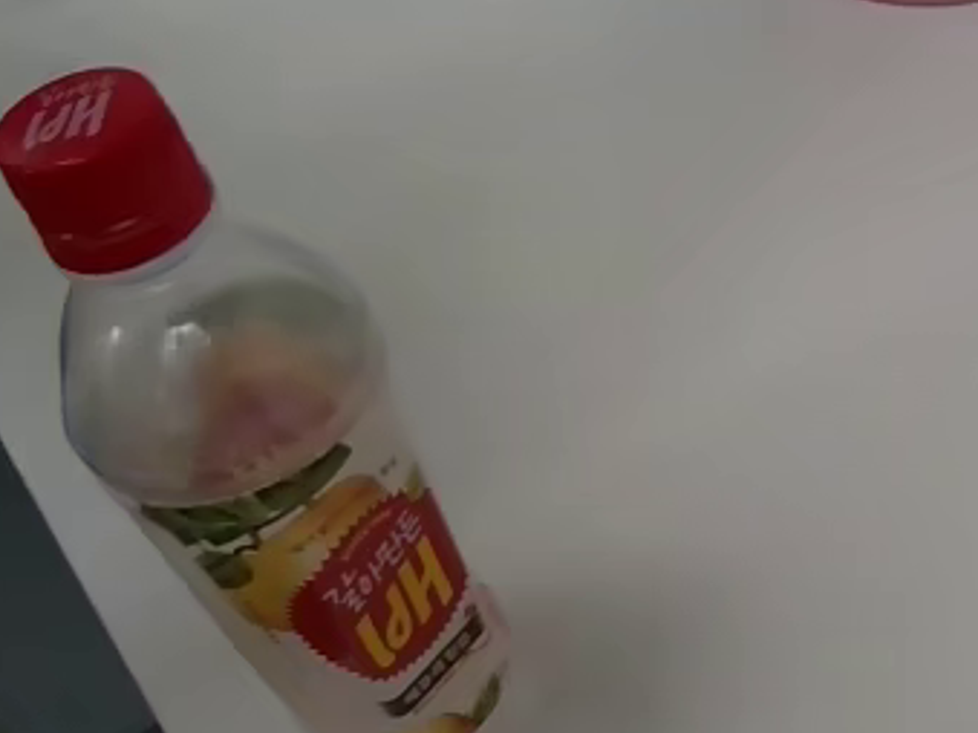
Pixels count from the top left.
width of the bottle at 272,489 (inches): 2.5
camera-to-bottle at 272,489 distance (inches): 9.0
